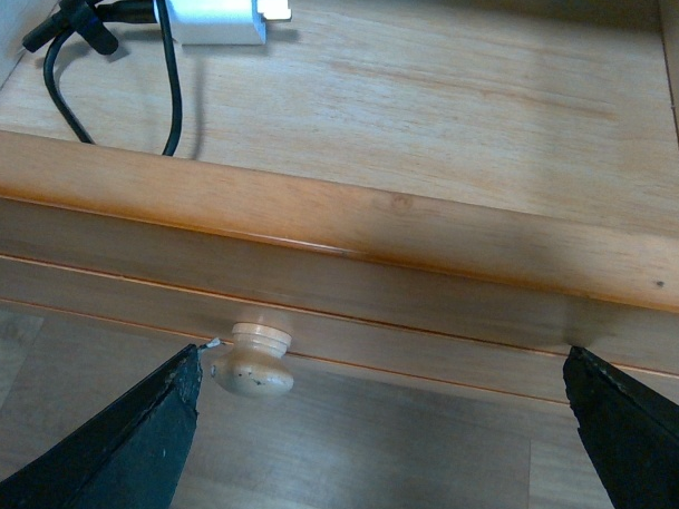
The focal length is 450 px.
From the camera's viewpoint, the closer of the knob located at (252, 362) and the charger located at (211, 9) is the knob.
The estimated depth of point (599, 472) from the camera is 3.5in.
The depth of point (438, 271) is 2.9in.
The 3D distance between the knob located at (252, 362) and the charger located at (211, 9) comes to 6.3in.
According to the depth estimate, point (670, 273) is 3.1in from the camera.
